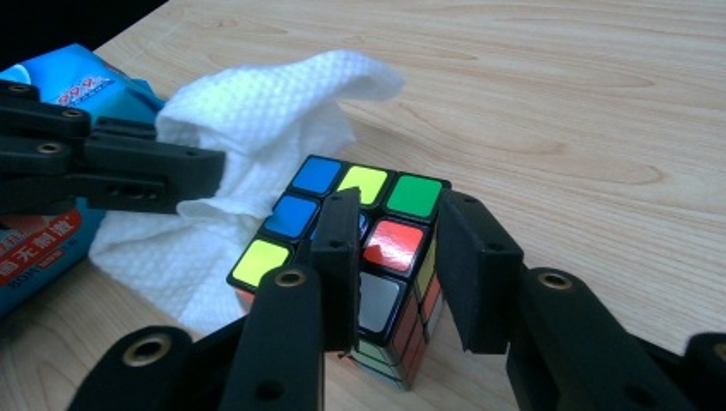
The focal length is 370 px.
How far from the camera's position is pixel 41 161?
0.10 m

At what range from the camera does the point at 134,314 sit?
0.19 m

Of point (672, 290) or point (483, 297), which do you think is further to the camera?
point (672, 290)

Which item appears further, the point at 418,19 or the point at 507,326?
the point at 418,19

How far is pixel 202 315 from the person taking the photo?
0.451ft

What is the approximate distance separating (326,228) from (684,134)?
190 millimetres

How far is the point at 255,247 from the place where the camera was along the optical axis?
10.1 centimetres

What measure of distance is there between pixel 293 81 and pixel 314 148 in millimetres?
29

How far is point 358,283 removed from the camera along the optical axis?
85 millimetres

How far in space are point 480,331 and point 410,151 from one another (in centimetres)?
14.4

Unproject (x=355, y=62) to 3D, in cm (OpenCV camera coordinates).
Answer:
(-0.3, -5.3, 13.7)

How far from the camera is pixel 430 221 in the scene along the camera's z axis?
0.307ft

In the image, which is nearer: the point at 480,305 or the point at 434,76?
the point at 480,305

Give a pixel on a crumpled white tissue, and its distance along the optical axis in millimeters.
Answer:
(257, 120), 123 millimeters

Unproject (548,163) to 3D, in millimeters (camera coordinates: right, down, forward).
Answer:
(91, -20, 182)

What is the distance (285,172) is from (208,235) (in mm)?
40

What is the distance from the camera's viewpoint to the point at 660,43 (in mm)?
214

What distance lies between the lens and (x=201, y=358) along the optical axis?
6.1 centimetres
